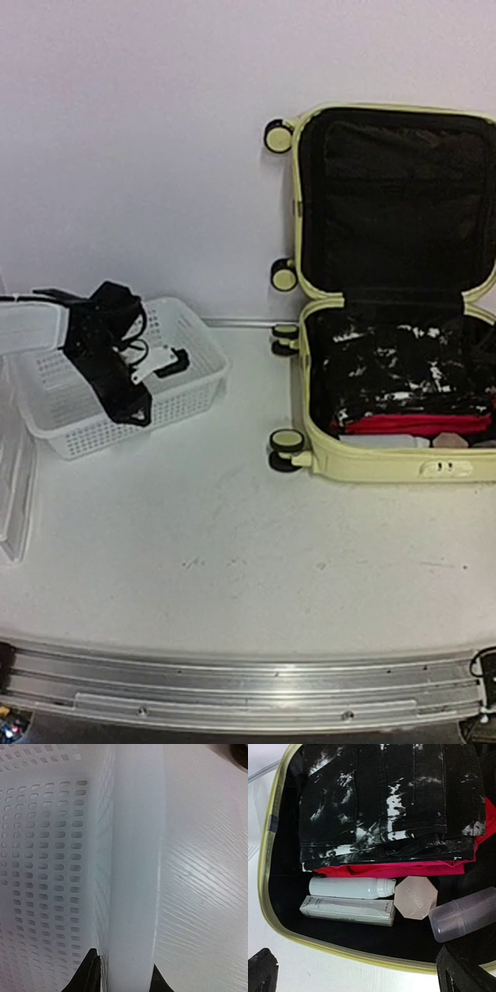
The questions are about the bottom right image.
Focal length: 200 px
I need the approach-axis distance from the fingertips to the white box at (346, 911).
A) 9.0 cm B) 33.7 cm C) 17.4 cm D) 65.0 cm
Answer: C) 17.4 cm
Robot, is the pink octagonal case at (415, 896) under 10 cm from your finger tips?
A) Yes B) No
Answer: B) No
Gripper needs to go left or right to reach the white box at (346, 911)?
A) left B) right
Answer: A) left
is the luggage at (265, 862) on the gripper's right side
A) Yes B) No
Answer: B) No
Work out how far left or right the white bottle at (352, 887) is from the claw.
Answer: left by 0.7 cm
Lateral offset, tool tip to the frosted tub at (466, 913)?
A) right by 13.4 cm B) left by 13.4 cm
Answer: A) right by 13.4 cm
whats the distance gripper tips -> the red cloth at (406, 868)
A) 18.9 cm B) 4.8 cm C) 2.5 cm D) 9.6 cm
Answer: A) 18.9 cm
